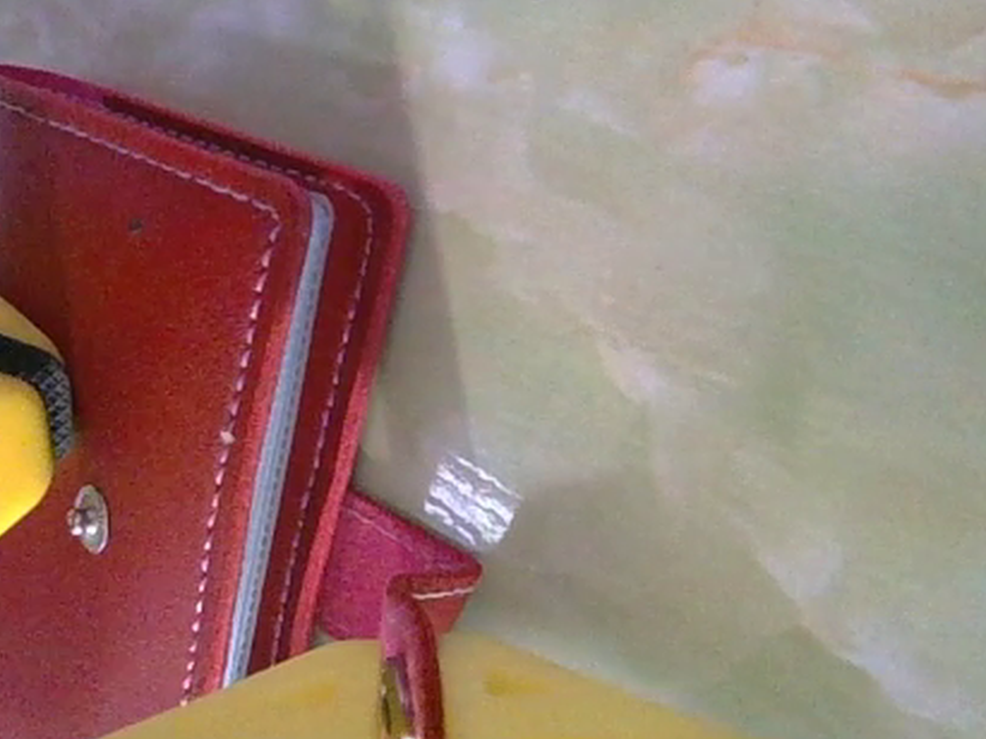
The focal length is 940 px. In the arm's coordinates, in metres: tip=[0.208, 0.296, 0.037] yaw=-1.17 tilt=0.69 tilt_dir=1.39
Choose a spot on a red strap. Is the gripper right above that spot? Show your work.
Red strap: at (377, 548)
Where the gripper would land: (528, 600)
Error right in the picture ~ -0.020 m
Error up in the picture ~ 0.005 m
Picture right, in the arm's axes = (cos(yaw), sin(yaw)) = (cos(-1.17), sin(-1.17)) = (0.390, -0.921)
Picture up, in the arm's axes = (-sin(yaw), cos(yaw)) = (0.921, 0.390)
Move = error right * picture right + error up * picture up = -0.020 * (0.390, -0.921) + 0.005 * (0.921, 0.390) = (-0.003, 0.020) m
Target = tip + move = (0.208, 0.296) + (-0.003, 0.020) = (0.205, 0.316) m
Length of the move = sqrt((-0.003)**2 + 0.020**2) = 0.02022 m
Lined up (within 0.02 m)? 0.02022 >= 0.02, so no
